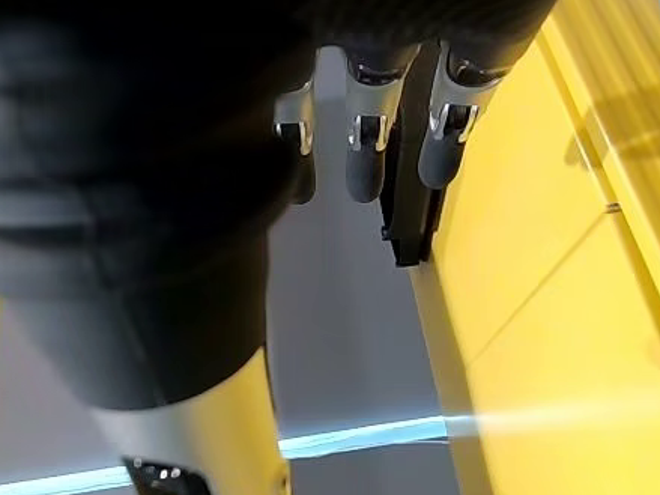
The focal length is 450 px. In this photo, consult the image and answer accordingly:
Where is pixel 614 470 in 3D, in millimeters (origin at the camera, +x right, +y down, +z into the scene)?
(120, 94, 187)

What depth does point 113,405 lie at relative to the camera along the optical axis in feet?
0.23

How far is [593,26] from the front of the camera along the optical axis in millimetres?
198

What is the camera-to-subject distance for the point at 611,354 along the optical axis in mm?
182

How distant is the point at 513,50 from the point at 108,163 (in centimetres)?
8.3

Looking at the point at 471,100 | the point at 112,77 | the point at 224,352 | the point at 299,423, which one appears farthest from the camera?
the point at 299,423

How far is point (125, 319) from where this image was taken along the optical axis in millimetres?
60

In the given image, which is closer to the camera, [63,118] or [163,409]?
[63,118]

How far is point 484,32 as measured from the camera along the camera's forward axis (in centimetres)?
8.3

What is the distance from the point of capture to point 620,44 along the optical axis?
0.19 meters

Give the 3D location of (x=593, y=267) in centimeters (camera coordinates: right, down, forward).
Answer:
(11.0, 0.8, 18.9)

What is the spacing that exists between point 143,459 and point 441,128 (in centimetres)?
13.1

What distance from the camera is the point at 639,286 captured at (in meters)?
0.16

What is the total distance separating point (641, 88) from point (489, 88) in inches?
3.66

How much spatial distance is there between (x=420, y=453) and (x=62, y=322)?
909mm

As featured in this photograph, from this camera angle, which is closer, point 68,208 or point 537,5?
point 68,208

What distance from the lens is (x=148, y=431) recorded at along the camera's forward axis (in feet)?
0.24

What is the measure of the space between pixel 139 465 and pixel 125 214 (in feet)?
0.16

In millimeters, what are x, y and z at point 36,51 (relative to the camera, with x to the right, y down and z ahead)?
(-27, -18, 43)

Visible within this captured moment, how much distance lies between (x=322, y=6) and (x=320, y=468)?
3.036 ft

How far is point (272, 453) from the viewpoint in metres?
0.09

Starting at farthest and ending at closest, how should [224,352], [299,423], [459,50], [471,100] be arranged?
1. [299,423]
2. [471,100]
3. [459,50]
4. [224,352]

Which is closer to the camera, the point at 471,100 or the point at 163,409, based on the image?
the point at 163,409
